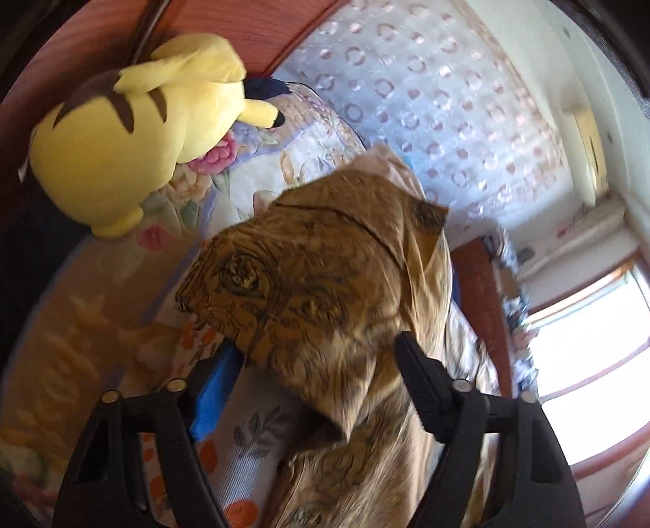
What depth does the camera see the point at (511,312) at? Depth: 154.7 cm.
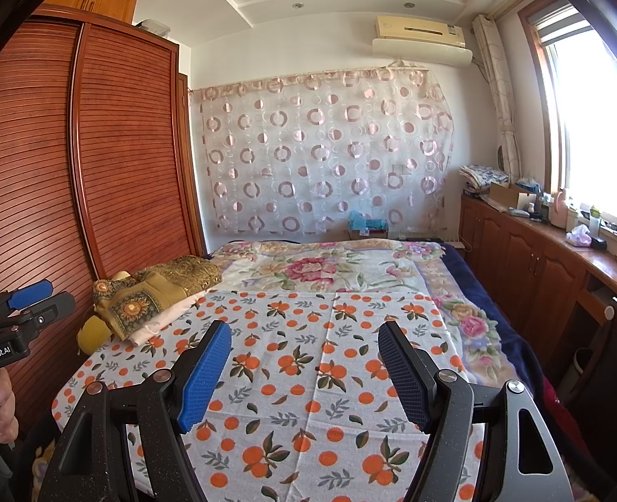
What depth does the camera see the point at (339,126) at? Depth: 191.2 cm.
